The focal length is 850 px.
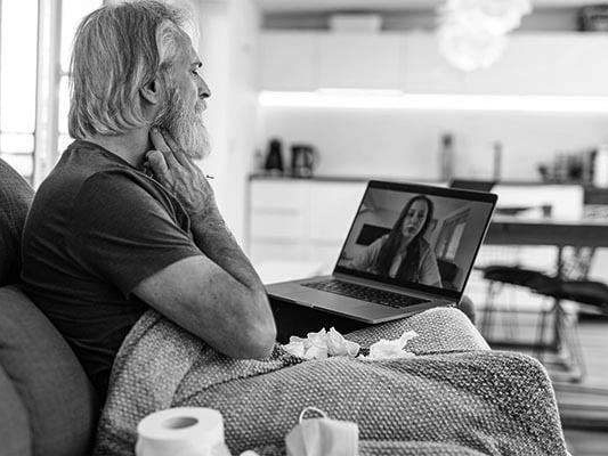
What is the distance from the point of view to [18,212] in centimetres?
162

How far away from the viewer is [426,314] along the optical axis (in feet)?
6.67

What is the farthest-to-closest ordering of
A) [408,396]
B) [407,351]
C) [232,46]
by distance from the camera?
[232,46] > [407,351] > [408,396]

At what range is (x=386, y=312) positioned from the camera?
204 centimetres

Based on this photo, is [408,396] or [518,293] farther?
[518,293]

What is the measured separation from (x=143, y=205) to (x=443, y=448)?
62 centimetres

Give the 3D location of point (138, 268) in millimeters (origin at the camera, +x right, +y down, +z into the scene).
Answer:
(-266, 65, 1361)

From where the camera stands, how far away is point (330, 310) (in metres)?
2.06

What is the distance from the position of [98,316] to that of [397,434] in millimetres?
536

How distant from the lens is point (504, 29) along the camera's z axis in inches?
184

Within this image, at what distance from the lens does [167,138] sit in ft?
5.52

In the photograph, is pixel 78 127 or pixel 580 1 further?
pixel 580 1

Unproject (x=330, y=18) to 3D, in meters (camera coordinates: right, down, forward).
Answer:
(0.22, -1.77, 7.16)

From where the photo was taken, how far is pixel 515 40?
22.0 feet

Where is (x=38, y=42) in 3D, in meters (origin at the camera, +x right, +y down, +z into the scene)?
(-1.13, -0.79, 3.60)

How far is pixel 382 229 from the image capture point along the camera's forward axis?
2440 mm

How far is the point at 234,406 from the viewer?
1371mm

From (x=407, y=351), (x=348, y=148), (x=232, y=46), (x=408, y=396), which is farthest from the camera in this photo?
(x=348, y=148)

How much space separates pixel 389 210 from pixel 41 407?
1391 millimetres

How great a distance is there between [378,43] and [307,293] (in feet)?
16.0

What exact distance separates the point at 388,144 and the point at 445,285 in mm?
5075

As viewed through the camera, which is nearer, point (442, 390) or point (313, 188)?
point (442, 390)

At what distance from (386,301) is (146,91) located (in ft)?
2.95
